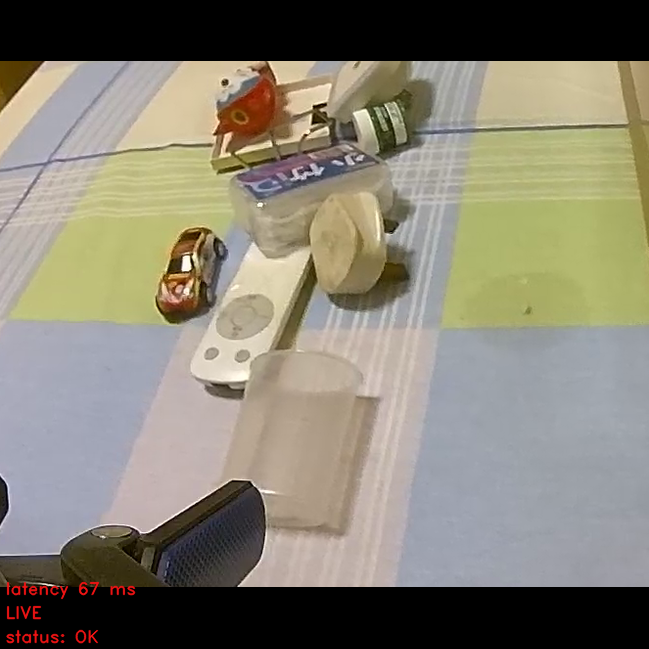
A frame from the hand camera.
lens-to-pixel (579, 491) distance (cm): 27.9
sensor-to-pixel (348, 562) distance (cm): 28.9
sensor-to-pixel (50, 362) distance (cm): 42.1
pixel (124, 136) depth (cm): 58.1
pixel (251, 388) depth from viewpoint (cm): 35.8
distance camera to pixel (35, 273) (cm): 48.9
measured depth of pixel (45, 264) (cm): 49.2
